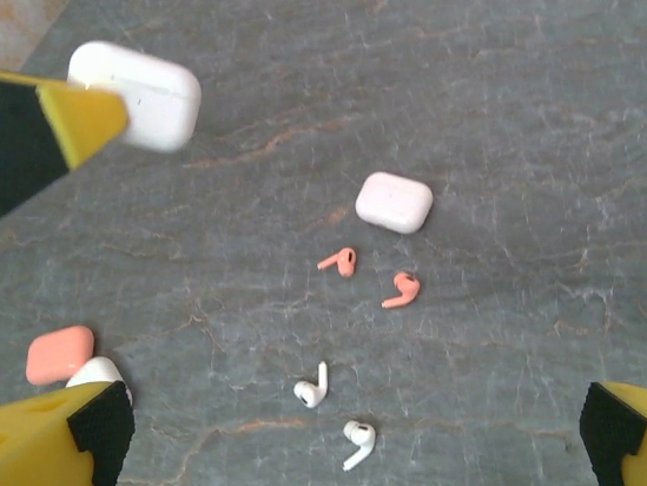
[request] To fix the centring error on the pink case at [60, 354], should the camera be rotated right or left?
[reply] left
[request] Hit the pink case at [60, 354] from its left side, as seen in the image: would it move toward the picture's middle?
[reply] yes
